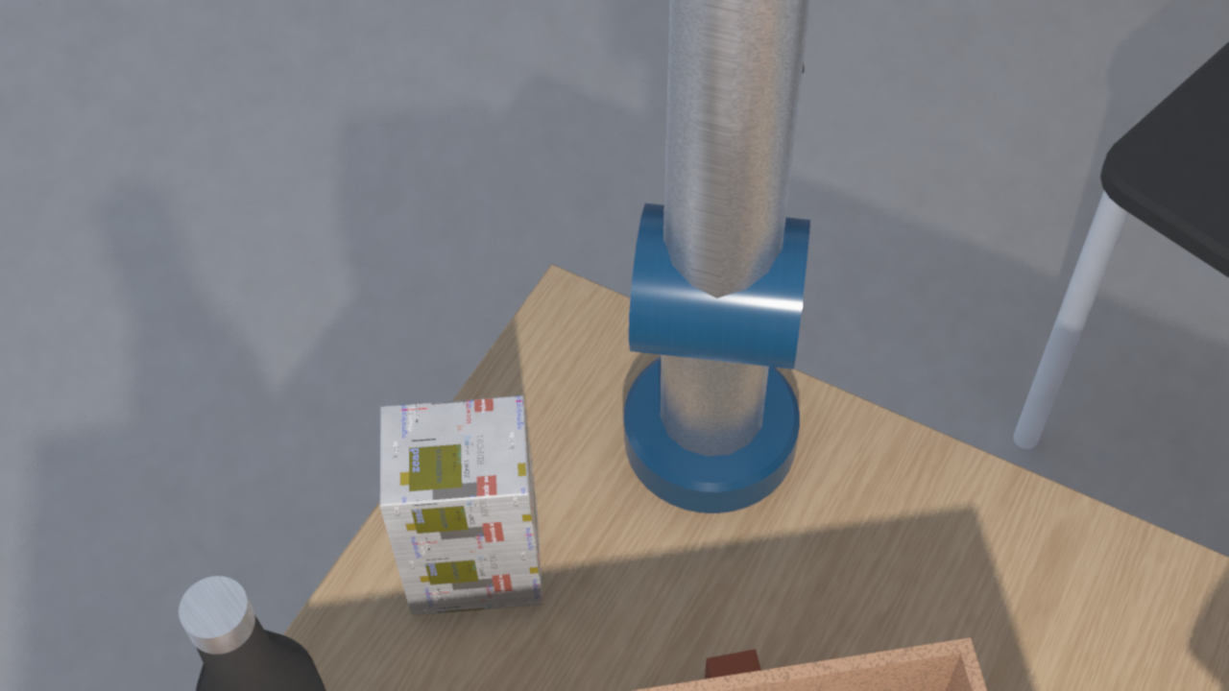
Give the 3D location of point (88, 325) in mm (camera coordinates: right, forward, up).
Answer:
(-638, 1878, 24)

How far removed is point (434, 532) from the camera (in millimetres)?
847

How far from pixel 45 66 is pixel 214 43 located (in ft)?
0.76

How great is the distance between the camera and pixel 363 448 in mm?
1771

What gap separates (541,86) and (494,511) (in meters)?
1.33

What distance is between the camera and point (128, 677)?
161.7cm

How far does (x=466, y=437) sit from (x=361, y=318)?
106.3 cm

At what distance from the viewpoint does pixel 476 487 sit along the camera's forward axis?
0.82 meters

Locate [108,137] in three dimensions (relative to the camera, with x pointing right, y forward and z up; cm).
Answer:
(-67.1, 205.4, 27.6)

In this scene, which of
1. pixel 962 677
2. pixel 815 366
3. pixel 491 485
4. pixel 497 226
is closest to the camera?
pixel 962 677

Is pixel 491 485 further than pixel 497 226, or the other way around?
pixel 497 226

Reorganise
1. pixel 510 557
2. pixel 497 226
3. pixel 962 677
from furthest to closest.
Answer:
pixel 497 226 > pixel 510 557 > pixel 962 677

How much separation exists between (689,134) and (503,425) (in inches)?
7.97

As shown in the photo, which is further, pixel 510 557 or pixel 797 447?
pixel 797 447

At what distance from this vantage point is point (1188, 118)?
4.661 ft

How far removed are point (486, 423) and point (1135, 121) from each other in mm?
1451

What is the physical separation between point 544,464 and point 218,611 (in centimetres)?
33.7

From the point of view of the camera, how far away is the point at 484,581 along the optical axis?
2.954 feet

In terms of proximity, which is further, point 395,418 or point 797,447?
point 797,447

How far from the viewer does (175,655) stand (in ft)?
5.35

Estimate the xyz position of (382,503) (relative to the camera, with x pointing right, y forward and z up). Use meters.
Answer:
(-0.123, 0.820, -0.084)

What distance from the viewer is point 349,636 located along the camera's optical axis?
923mm

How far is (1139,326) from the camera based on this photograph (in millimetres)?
1850
